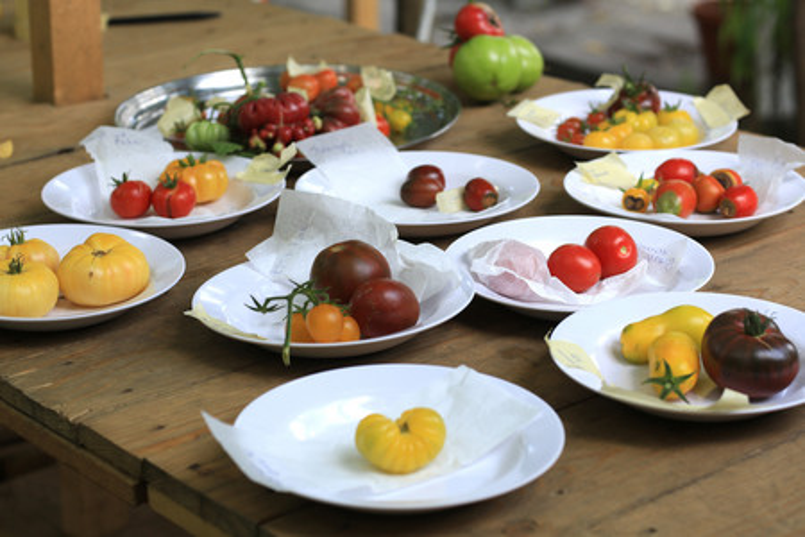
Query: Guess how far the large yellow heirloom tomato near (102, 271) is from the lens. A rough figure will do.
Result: 5 ft
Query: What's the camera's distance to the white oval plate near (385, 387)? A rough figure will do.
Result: 4 ft
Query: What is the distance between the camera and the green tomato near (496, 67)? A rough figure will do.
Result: 7 ft
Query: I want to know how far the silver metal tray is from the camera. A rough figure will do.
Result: 7 ft
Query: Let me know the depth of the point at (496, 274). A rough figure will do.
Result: 5 ft
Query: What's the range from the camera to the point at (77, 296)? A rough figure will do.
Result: 5 ft
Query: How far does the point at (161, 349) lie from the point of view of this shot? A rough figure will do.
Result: 5 ft
